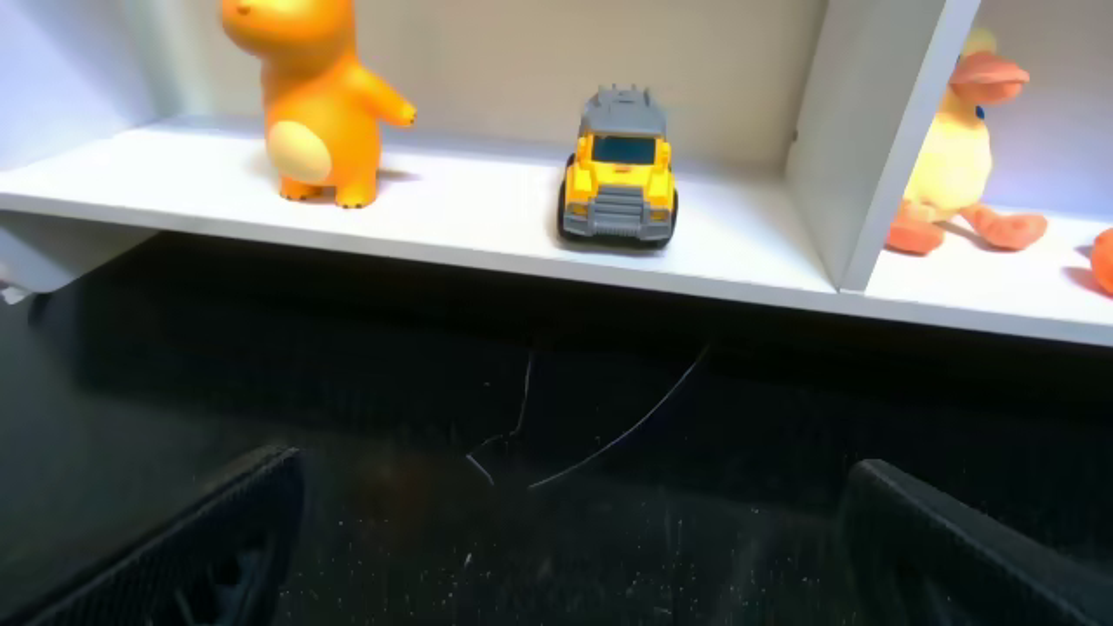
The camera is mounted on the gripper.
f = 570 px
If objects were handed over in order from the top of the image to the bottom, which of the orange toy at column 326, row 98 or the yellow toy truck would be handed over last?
the yellow toy truck
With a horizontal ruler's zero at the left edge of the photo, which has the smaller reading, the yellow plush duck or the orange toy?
the orange toy
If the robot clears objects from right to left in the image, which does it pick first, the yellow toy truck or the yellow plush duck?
the yellow plush duck
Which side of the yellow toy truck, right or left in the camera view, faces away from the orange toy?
right
